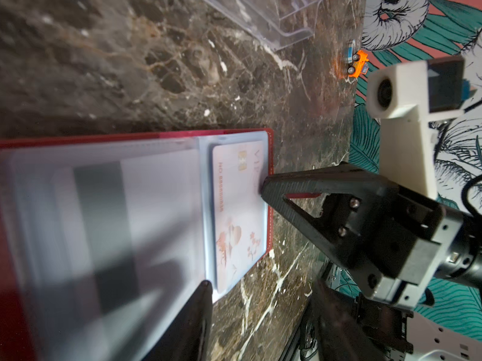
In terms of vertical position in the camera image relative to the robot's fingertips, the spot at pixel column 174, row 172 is further up.
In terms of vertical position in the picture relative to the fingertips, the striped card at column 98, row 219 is further up.
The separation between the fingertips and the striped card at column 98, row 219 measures 2.8 inches.
